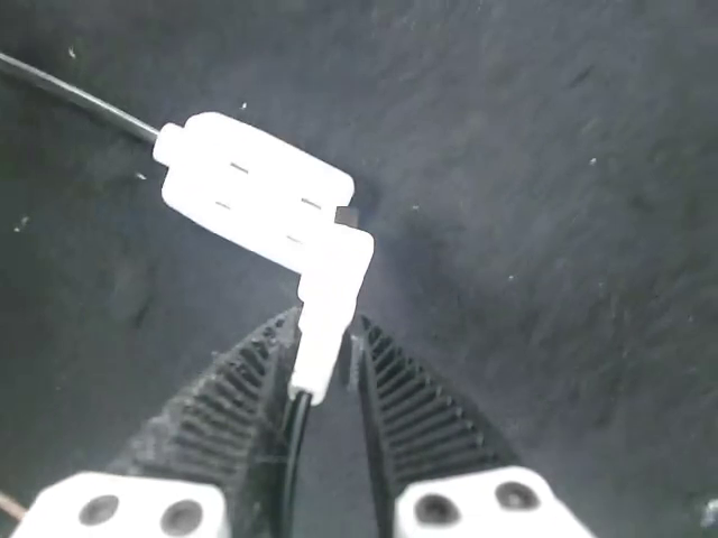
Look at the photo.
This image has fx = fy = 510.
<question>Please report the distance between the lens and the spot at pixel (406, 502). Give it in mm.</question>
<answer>73 millimeters</answer>
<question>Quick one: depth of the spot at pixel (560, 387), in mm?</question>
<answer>179 millimeters</answer>
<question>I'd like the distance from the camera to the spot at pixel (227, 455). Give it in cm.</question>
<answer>8.3 centimeters</answer>
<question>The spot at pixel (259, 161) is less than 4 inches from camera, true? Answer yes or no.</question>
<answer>no</answer>
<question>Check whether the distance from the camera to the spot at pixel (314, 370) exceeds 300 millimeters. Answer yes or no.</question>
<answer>no</answer>
